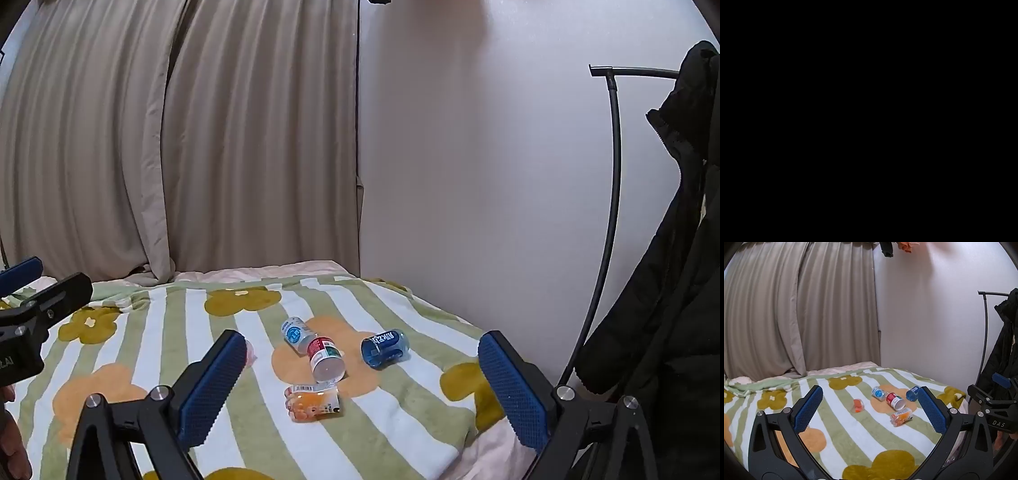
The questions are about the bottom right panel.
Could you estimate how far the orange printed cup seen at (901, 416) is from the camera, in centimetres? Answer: around 41.4cm
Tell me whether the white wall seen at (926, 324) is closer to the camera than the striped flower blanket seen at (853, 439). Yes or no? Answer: no
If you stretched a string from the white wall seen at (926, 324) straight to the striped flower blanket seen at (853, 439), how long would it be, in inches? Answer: around 37.2in
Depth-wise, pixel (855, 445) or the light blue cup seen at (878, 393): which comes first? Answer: pixel (855, 445)
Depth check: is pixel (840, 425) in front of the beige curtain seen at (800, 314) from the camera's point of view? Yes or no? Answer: yes
